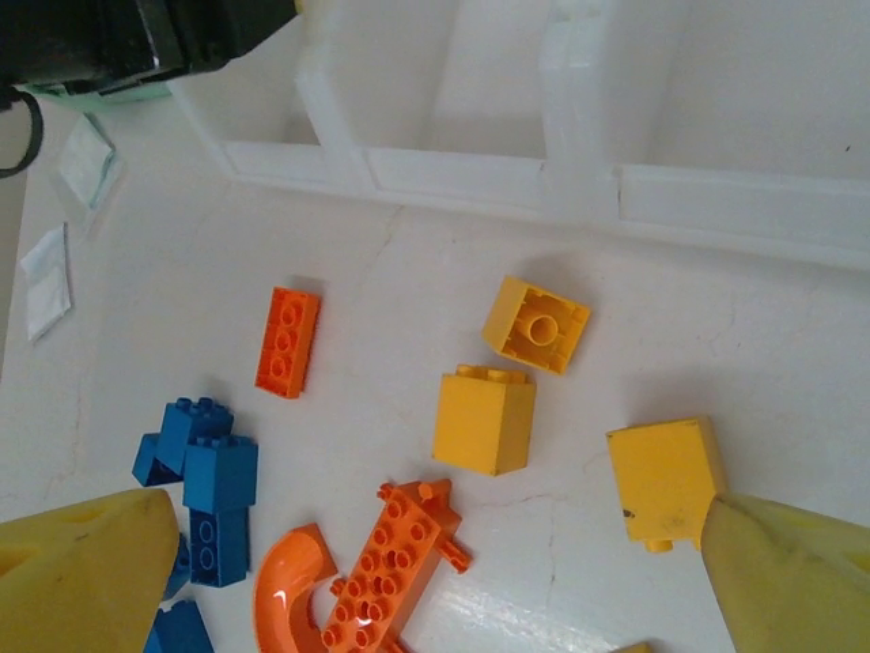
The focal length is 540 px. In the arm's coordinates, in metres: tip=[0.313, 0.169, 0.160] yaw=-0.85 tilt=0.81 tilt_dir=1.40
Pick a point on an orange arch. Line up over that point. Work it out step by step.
Orange arch: at (283, 588)
Where the gripper would land: (616, 457)
Gap right in the picture ~ -0.191 m
Gap up in the picture ~ -0.086 m
Picture right, in the arm's axes = (cos(yaw), sin(yaw)) = (cos(-0.85), sin(-0.85)) = (0.660, -0.751)
Picture up, in the arm's axes = (-sin(yaw), cos(yaw)) = (0.751, 0.660)
Move = gap right * picture right + gap up * picture up = -0.191 * (0.660, -0.751) + (-0.086) * (0.751, 0.660) = (-0.191, 0.087) m
New position = tip + move = (0.313, 0.169) + (-0.191, 0.087) = (0.122, 0.256) m
Length of the move = sqrt((-0.191)**2 + 0.087**2) = 0.210 m
Already lined up (within 0.02 m)? 0.210 >= 0.02, so no
